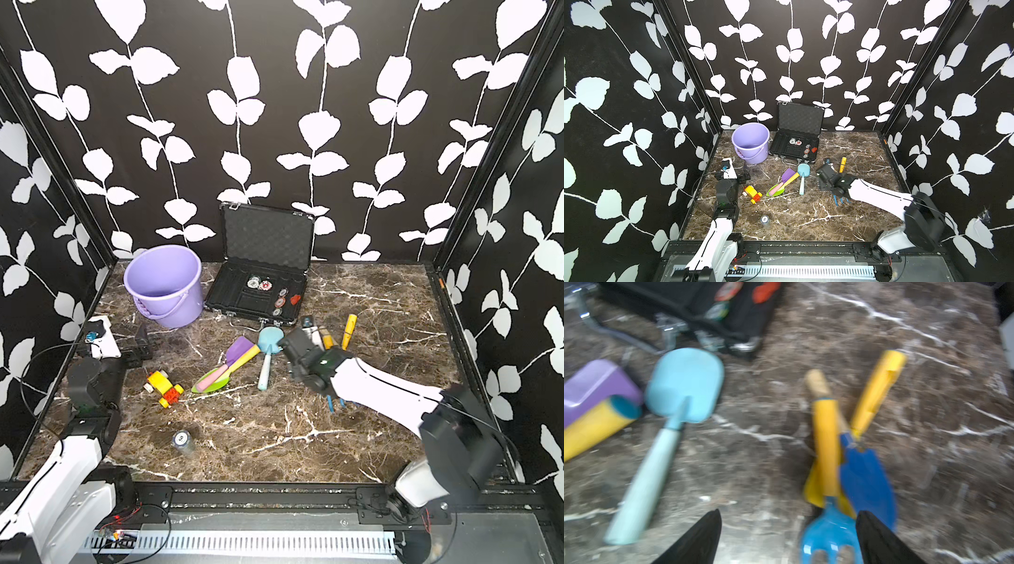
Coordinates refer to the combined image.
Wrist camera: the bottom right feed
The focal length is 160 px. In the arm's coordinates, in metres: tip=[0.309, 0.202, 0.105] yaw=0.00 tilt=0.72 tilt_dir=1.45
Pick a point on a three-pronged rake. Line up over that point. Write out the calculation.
Three-pronged rake: at (829, 535)
Spot straight below the gripper: (778, 493)
Error right in the image ≈ 0.056 m
Error up in the image ≈ -0.040 m
Image right, in the arm's axes = (cos(yaw), sin(yaw)) = (cos(0.00), sin(0.00)) = (1.000, 0.000)
Image up, in the arm's axes = (-sin(yaw), cos(yaw)) = (0.000, 1.000)
Move = error right × image right + error up × image up = 0.056 × (1.000, 0.000) + (-0.040) × (0.000, 1.000) = (0.056, -0.040) m
New position = tip + move = (0.309, 0.202) + (0.056, -0.040) = (0.365, 0.162) m
Distance to move = √(0.056² + (-0.040)²) = 0.069 m
Lined up before the move (within 0.02 m)? 0.069 ≥ 0.02, so no
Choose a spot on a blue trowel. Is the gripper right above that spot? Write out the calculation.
Blue trowel: at (865, 477)
Spot straight below the gripper: (778, 493)
Error right in the image ≈ 0.105 m
Error up in the image ≈ 0.019 m
Image right, in the arm's axes = (cos(yaw), sin(yaw)) = (cos(0.00), sin(0.00)) = (1.000, 0.000)
Image up, in the arm's axes = (-sin(yaw), cos(yaw)) = (0.000, 1.000)
Move = error right × image right + error up × image up = 0.105 × (1.000, 0.000) + 0.019 × (0.000, 1.000) = (0.105, 0.019) m
New position = tip + move = (0.309, 0.202) + (0.105, 0.019) = (0.414, 0.221) m
Distance to move = √(0.105² + 0.019²) = 0.107 m
Lined up (within 0.02 m)? 0.107 ≥ 0.02, so no
